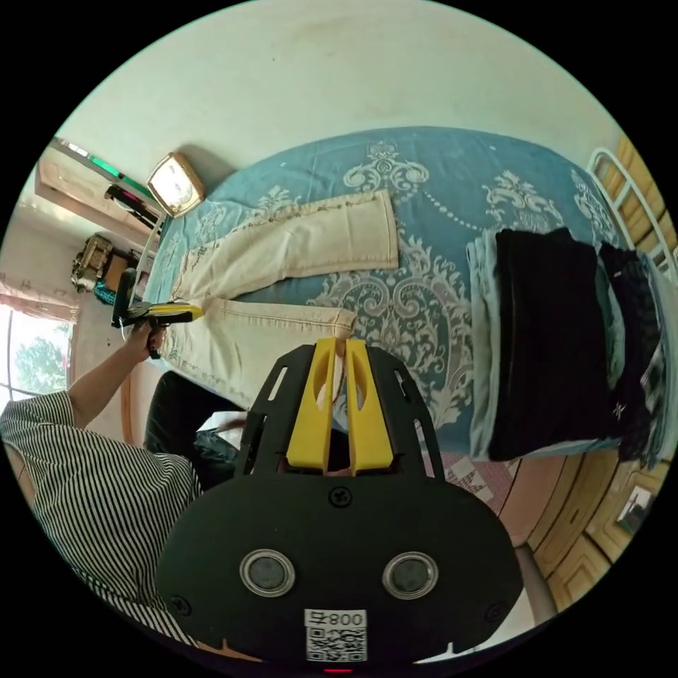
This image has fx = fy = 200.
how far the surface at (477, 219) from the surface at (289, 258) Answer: 0.449 m
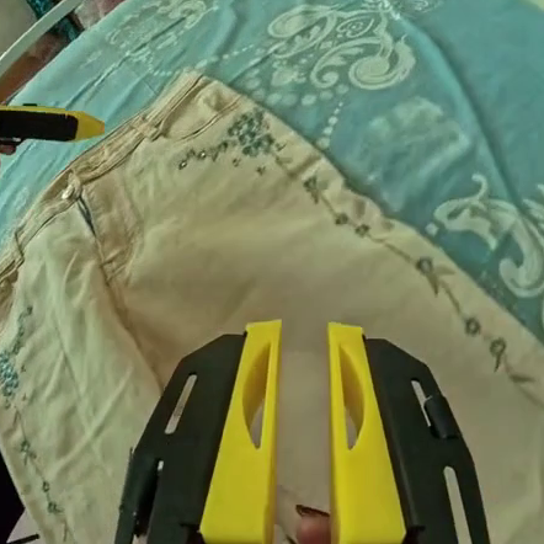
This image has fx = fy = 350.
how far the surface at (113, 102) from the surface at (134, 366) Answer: 0.408 m
